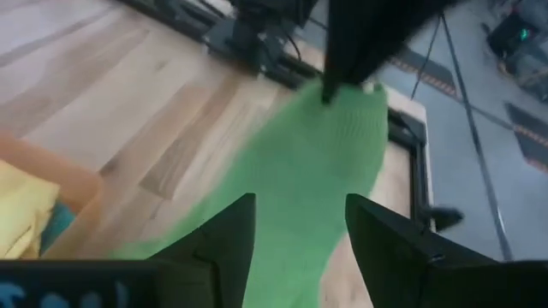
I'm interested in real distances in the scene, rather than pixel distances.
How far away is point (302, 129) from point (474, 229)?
2.14 metres

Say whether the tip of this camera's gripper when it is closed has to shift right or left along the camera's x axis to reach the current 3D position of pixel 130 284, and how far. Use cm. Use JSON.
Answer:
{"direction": "left", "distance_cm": 2.9}

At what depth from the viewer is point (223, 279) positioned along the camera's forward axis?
0.06 m

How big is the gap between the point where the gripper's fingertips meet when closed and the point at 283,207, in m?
0.05

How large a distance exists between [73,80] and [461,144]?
2.70 metres

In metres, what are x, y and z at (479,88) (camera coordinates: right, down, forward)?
(2.339, -0.764, 3.142)

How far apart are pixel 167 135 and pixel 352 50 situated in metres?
0.31

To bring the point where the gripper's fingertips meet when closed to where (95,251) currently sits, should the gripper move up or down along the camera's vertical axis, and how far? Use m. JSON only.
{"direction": "down", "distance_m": 0.072}

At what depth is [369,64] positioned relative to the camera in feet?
0.34

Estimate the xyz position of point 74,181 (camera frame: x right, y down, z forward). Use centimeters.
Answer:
(-17.8, 2.3, 24.4)

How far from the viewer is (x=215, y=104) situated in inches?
16.61

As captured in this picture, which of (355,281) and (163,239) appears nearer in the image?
(163,239)

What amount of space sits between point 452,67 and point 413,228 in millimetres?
3941

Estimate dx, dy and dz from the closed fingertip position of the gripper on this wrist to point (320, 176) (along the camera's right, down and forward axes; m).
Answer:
(0.013, -0.008, 0.032)

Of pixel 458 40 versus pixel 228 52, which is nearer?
pixel 228 52

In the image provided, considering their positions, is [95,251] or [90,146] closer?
[95,251]

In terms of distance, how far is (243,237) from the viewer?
0.08m

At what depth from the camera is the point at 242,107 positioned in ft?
1.44

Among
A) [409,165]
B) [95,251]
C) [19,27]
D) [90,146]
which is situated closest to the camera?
[95,251]

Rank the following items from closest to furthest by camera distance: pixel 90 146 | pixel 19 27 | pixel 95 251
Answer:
1. pixel 95 251
2. pixel 90 146
3. pixel 19 27

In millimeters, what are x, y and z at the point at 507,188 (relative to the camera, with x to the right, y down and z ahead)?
(1845, 264, 2185)

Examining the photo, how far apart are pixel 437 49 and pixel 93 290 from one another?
4255mm

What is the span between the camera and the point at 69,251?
0.24 meters

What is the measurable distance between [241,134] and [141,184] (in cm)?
15.2

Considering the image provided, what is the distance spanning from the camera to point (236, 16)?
52.5 centimetres

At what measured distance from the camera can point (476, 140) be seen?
245.6 centimetres

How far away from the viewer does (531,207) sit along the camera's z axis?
7.014 feet
